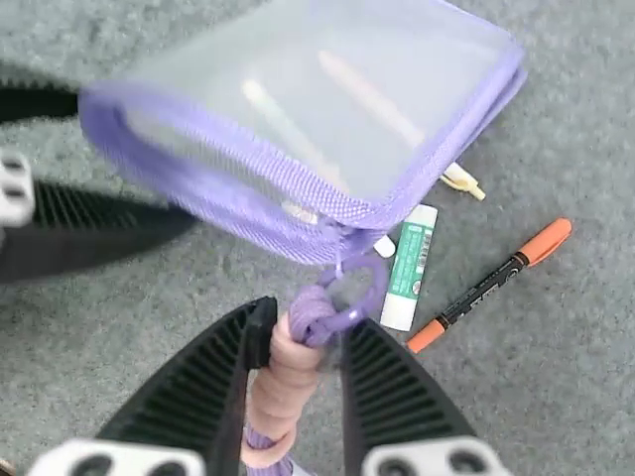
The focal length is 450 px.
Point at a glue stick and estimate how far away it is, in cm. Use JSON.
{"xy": [409, 266], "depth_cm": 29.6}
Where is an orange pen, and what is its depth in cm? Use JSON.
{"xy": [491, 286], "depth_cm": 30.4}
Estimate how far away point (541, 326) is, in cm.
31.0
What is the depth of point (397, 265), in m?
0.296
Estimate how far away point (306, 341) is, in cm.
12.1
